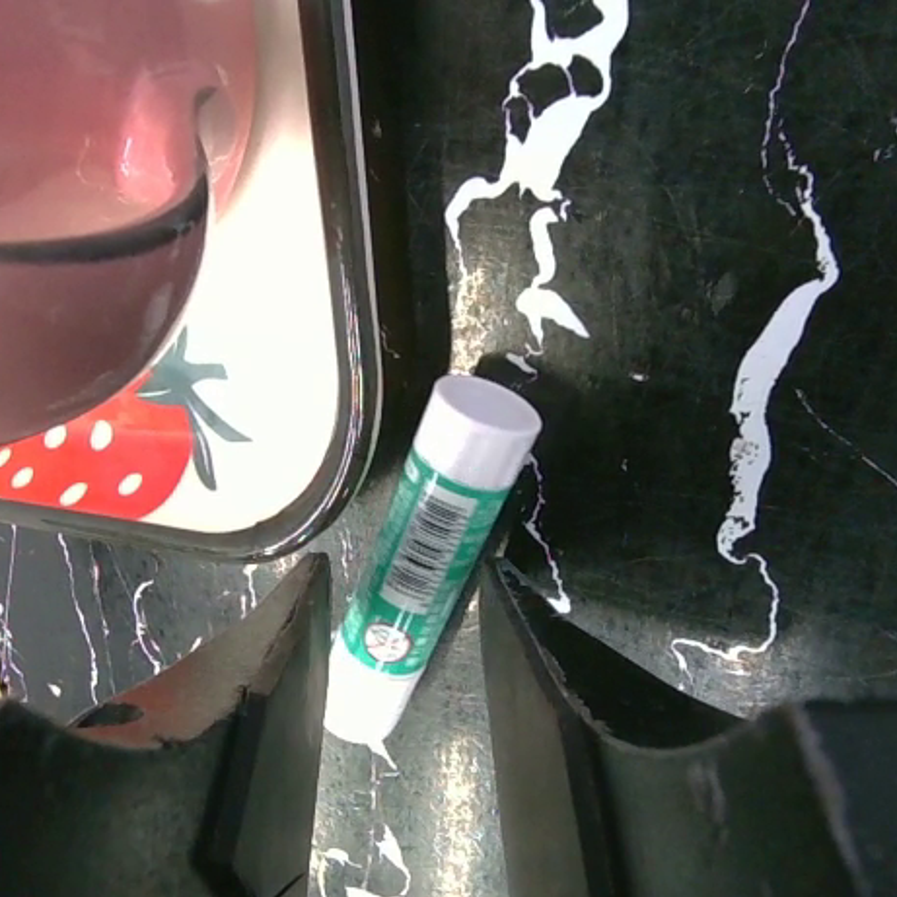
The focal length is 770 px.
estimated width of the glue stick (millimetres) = 18
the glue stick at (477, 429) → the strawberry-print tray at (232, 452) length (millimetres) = 66
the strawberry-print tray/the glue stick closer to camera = glue stick
